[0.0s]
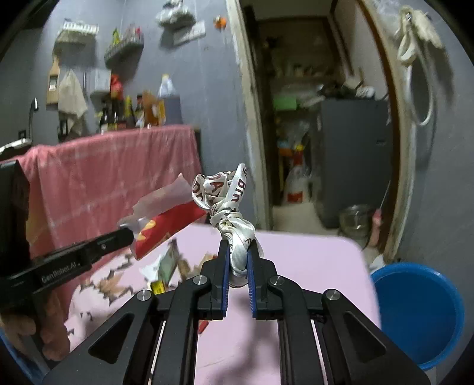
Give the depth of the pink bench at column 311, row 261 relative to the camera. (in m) Approx. 0.258 metres
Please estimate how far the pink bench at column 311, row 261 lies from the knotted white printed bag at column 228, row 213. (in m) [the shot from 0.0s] Approx. 0.195 metres
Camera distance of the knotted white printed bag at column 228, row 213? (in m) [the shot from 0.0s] Approx. 0.136 metres
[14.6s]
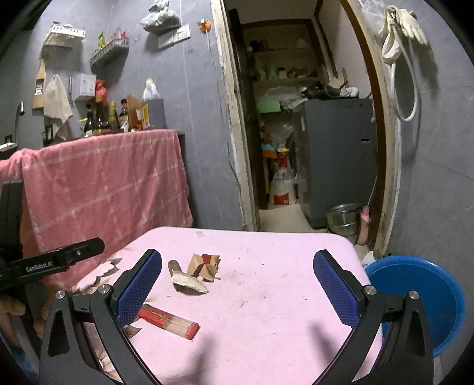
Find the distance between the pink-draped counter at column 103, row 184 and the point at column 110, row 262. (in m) Approx. 0.178 metres
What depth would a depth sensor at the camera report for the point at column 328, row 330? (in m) Approx. 0.130 metres
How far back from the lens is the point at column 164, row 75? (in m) Approx. 0.657 metres
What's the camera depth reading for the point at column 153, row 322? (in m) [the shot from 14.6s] Approx. 0.159 metres
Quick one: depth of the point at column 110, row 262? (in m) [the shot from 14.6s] Approx. 0.281 metres
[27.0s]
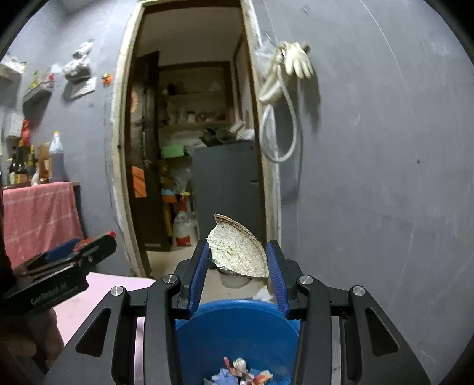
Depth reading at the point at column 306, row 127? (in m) Approx. 0.676 metres
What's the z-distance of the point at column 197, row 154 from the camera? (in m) Approx. 1.103 metres
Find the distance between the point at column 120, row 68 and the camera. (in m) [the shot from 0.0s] Approx. 0.735 metres
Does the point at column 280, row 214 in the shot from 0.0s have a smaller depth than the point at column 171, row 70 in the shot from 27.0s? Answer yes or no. Yes
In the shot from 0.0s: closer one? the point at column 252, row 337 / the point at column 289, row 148 The point at column 252, row 337
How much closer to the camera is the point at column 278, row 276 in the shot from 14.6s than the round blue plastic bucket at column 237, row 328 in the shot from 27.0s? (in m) 0.126 metres
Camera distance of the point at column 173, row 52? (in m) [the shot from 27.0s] Approx. 1.476 metres
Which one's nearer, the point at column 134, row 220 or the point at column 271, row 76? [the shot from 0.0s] The point at column 134, row 220
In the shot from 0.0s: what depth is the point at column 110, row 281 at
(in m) Approx. 0.240 metres
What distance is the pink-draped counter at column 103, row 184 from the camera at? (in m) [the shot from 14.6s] Approx. 0.338 metres
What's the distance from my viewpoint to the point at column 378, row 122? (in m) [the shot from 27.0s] Approx. 0.330 metres
